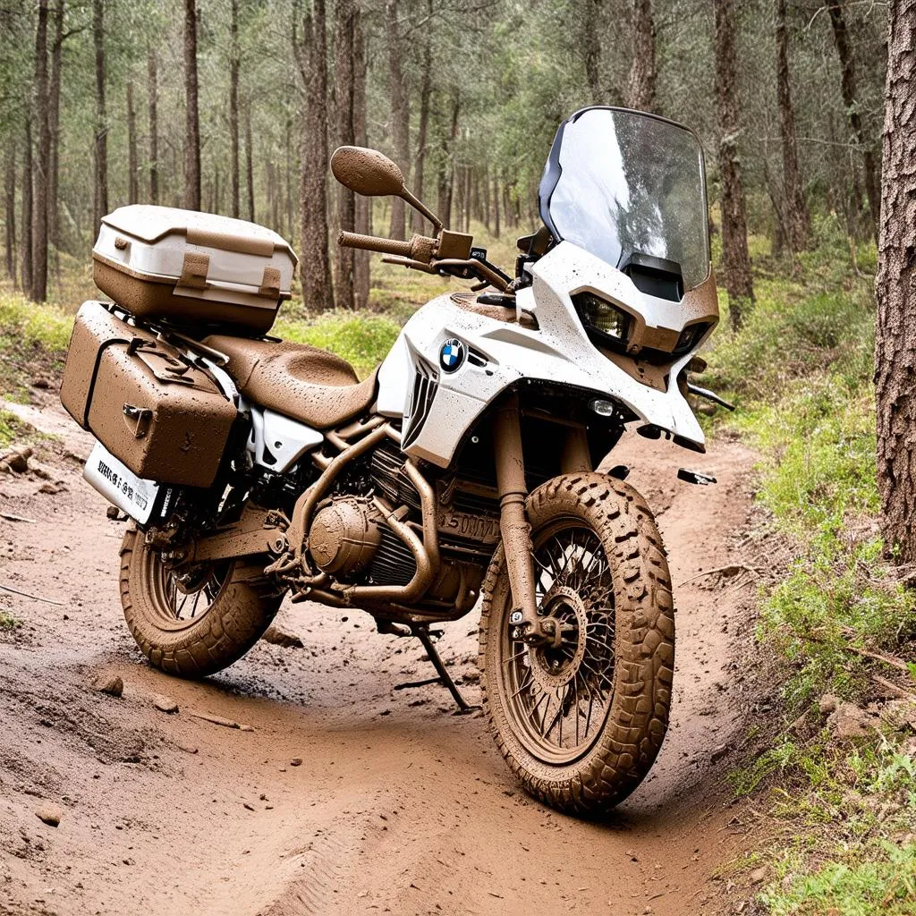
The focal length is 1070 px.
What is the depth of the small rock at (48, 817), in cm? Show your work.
Opposite edges: (35, 813), (61, 814)
True span ≈ 8.0 cm
Span in the image = sqrt((61 - 35)^2 + (814 - 813)^2) = 26 px
Depth = focal length * true span / span in the image = 1070 * 8.0 / 26 = 329.2 cm
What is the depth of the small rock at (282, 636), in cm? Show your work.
Opposite edges: (264, 631), (303, 647)
True span ≈ 26.3 cm
Span in the image = sqrt((303 - 264)^2 + (647 - 631)^2) = 42 px
Depth = focal length * true span / span in the image = 1070 * 26.3 / 42 = 670.0 cm
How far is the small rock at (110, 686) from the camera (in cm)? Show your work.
Opposite edges: (92, 685), (123, 685)
True span ≈ 13.9 cm
Span in the image = 123 - 92 = 31 px
Depth = focal length * true span / span in the image = 1070 * 13.9 / 31 = 479.8 cm
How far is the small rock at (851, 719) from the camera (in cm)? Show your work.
Opposite edges: (827, 721), (874, 721)
True span ≈ 15.8 cm
Span in the image = 874 - 827 = 47 px
Depth = focal length * true span / span in the image = 1070 * 15.8 / 47 = 359.7 cm
